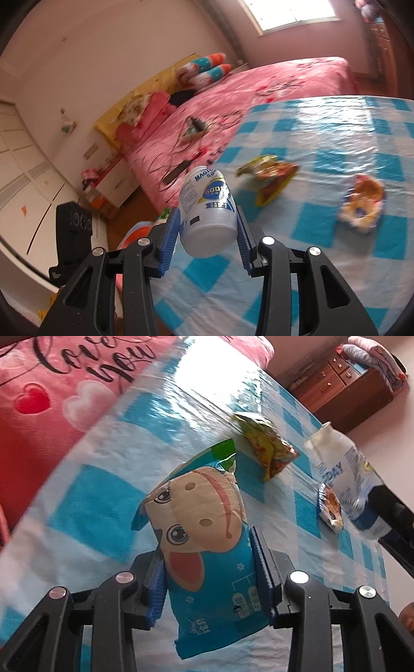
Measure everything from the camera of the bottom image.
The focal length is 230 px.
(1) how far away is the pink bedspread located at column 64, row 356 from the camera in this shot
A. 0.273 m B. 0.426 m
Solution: A
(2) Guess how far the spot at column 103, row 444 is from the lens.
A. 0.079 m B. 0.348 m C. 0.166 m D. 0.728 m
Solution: C
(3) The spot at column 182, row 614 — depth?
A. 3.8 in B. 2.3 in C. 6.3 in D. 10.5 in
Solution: A
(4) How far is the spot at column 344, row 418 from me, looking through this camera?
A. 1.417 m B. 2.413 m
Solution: A
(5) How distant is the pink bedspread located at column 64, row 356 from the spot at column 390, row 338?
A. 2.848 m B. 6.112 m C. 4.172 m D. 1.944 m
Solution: A
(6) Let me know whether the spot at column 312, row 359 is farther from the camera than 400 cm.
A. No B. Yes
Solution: A
